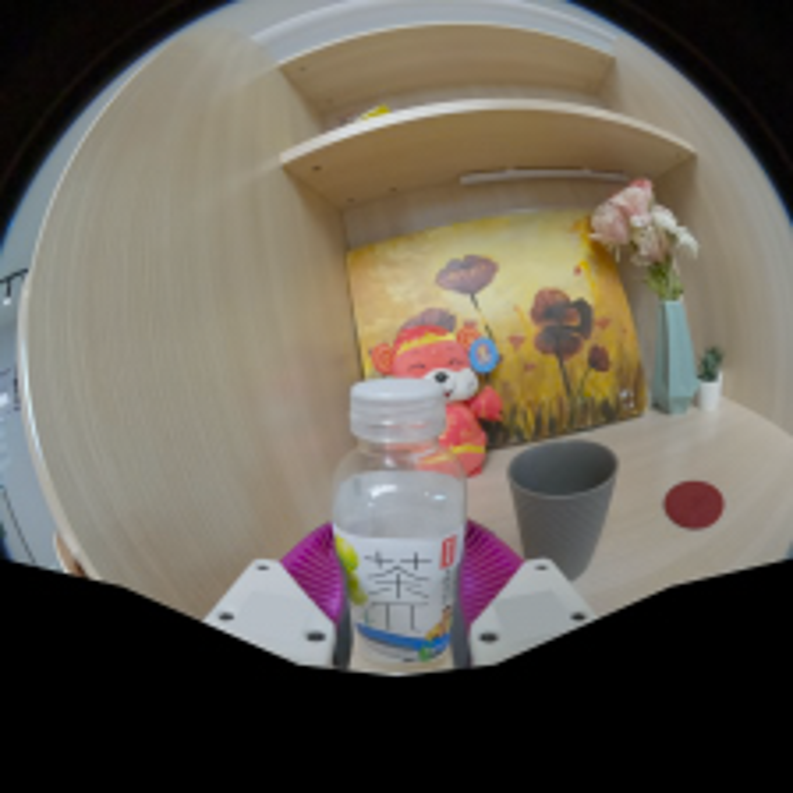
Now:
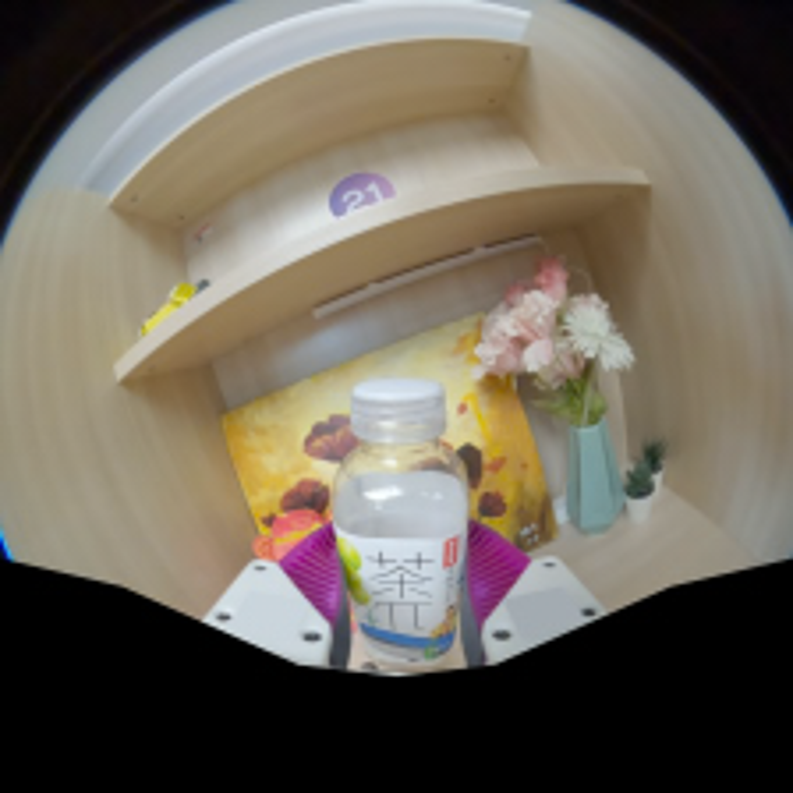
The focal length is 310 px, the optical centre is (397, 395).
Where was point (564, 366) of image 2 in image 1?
[654, 245]
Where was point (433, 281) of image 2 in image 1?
[552, 184]
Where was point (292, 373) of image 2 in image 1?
[427, 226]
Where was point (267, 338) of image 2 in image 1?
[407, 196]
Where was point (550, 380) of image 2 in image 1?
[644, 257]
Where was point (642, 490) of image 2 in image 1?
[711, 376]
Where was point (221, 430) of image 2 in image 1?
[345, 262]
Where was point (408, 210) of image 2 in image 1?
[564, 109]
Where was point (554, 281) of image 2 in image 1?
[643, 184]
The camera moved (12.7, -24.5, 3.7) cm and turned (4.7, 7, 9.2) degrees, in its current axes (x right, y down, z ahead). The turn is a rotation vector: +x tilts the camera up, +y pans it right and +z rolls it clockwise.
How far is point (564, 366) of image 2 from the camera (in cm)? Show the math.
In image 1: (654, 245)
Lens distortion: too large to triangulate
Depth by eye ~ 35.6 cm
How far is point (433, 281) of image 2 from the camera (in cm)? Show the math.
In image 1: (552, 184)
Lens distortion: too large to triangulate
Depth by eye ~ 49.1 cm
